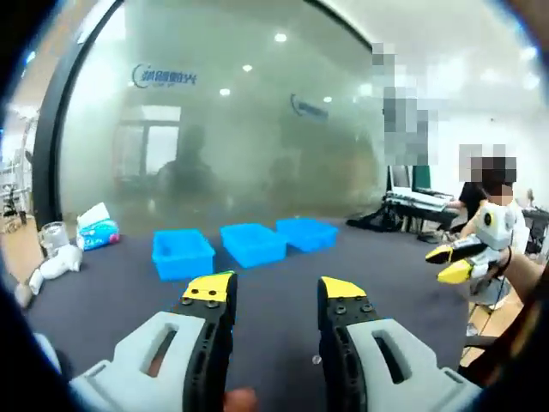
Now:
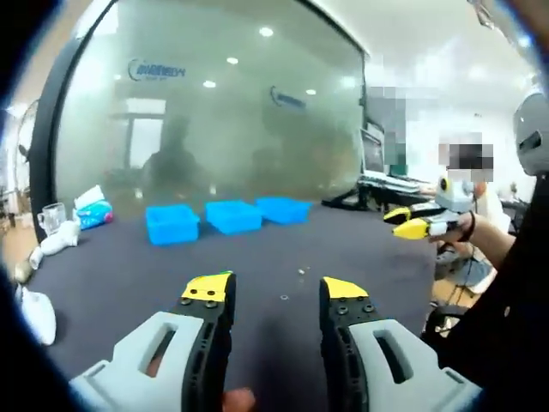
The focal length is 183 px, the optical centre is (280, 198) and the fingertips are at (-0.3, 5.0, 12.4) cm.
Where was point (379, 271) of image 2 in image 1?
[414, 308]
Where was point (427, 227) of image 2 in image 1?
[470, 269]
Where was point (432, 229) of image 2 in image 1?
[475, 271]
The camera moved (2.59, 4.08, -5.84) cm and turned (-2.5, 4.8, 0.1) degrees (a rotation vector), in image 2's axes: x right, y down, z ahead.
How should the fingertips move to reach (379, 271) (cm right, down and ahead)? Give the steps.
In image 1: (414, 308)
Lens distortion: too large to triangulate
Depth by eye ≈ 26.3 cm
Right of the camera ≈ 17.2 cm
Down from the camera ≈ 12.6 cm
From the fingertips = (right, down, depth) − fingertips = (17.2, 12.6, 26.3) − (-0.3, 5.0, 12.4) = (17.5, 7.6, 13.9) cm
Would the fingertips close on that exact spot? no
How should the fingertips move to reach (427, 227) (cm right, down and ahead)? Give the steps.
In image 1: (470, 269)
Lens distortion: too large to triangulate
Depth by eye ≈ 22.0 cm
Right of the camera ≈ 23.8 cm
Down from the camera ≈ 4.6 cm
From the fingertips = (right, down, depth) − fingertips = (23.8, 4.6, 22.0) − (-0.3, 5.0, 12.4) = (24.1, -0.4, 9.6) cm
Would the fingertips close on that exact spot? no
